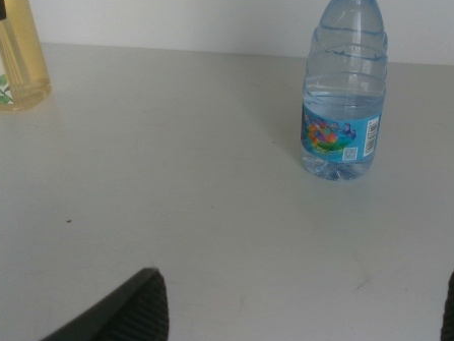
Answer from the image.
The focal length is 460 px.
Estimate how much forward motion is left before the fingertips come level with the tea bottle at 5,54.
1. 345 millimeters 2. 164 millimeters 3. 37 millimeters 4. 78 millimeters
1

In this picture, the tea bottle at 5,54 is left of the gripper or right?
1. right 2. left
2

